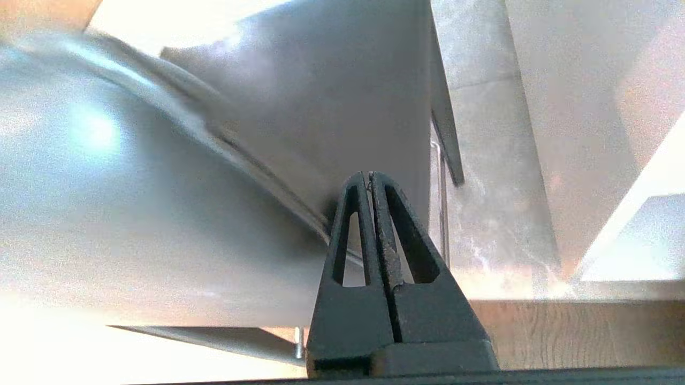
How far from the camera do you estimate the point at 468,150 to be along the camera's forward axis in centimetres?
84.2

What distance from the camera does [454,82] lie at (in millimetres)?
964
